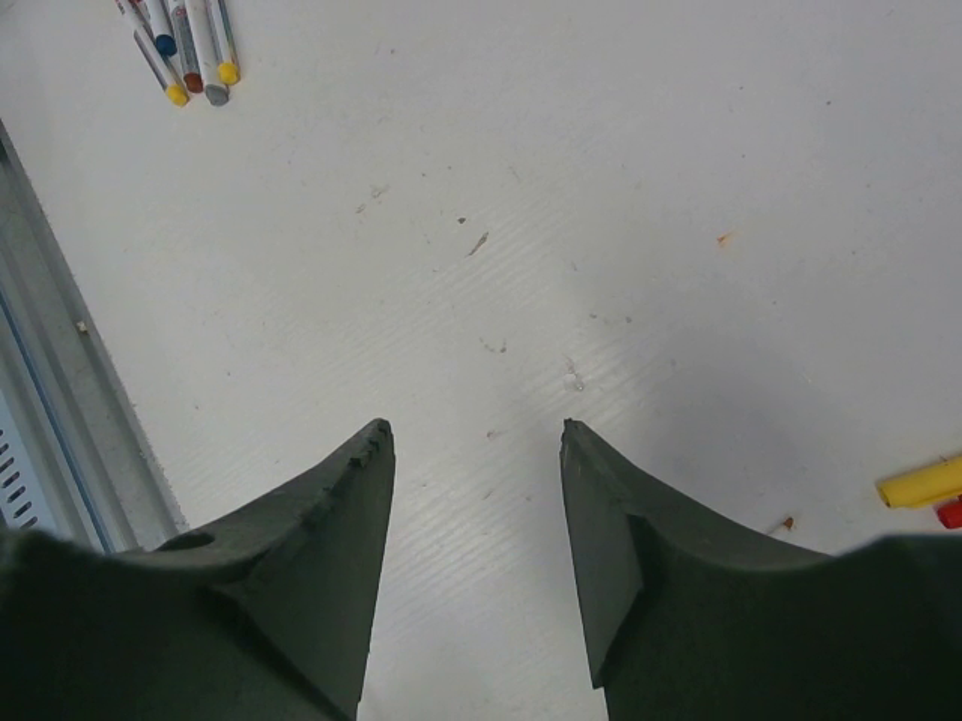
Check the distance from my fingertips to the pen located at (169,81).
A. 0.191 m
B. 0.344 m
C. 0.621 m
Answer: B.
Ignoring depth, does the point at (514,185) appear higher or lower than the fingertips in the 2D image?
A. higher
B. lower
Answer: A.
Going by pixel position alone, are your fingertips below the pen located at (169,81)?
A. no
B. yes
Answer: B.
